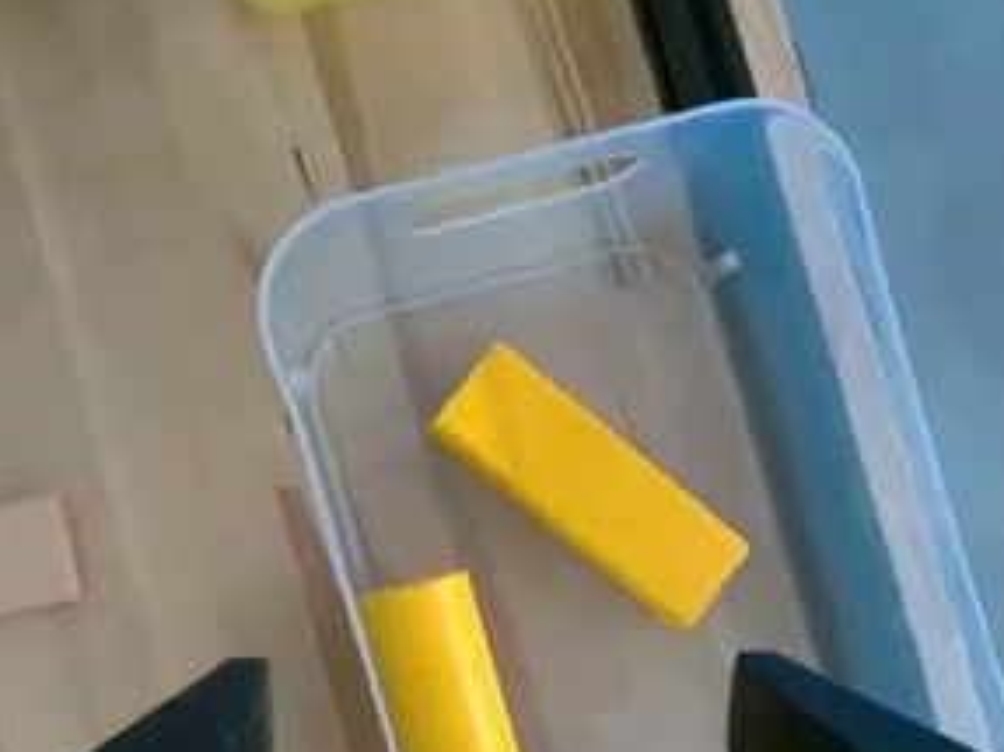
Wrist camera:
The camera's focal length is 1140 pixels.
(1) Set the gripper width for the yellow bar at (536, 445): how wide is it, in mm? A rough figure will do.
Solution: 30
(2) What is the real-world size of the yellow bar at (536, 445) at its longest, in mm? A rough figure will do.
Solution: 90
